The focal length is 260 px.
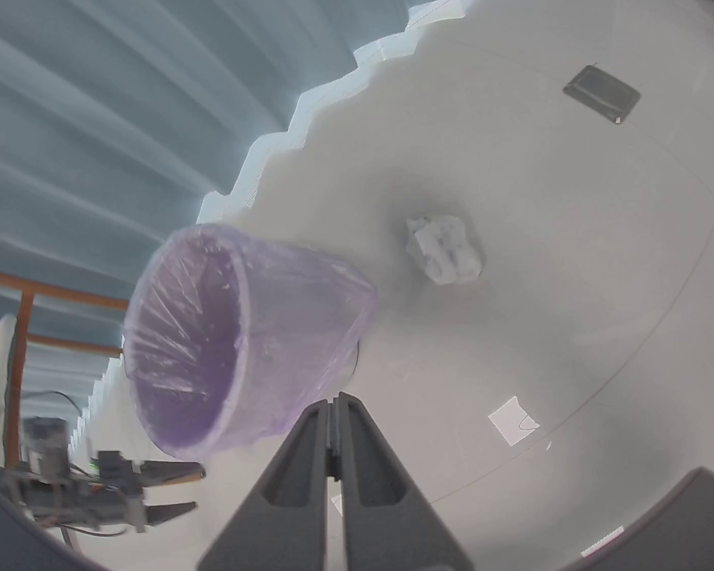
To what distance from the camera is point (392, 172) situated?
443mm

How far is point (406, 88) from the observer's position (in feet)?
1.551

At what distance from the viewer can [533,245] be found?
0.318 m

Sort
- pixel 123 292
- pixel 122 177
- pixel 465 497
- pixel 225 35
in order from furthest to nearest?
pixel 123 292 → pixel 122 177 → pixel 225 35 → pixel 465 497

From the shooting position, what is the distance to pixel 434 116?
0.429 meters

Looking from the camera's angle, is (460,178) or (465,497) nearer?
(465,497)

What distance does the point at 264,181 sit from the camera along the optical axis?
23.57 inches

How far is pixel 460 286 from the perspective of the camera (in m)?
0.351

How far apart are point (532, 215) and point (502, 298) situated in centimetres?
12.8

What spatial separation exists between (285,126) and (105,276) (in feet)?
2.050

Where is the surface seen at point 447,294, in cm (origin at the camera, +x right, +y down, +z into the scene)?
(12.6, 1.4, 35.7)

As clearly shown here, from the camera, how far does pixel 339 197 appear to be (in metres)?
0.481

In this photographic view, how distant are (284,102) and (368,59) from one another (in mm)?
260

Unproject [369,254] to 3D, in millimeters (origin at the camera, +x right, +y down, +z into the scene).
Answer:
(21, -50, 425)

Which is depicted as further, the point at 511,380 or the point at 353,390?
the point at 353,390

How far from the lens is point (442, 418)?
320 millimetres

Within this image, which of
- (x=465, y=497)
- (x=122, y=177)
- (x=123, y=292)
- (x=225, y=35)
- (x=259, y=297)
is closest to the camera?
(x=259, y=297)

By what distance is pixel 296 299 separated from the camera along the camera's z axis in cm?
22.0

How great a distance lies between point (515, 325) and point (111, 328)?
1.108 meters

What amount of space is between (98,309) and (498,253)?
1.007 m

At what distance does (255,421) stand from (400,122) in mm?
536

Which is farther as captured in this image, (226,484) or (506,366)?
(226,484)

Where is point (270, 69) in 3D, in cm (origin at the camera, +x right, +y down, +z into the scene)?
(-19.3, -49.3, 46.6)
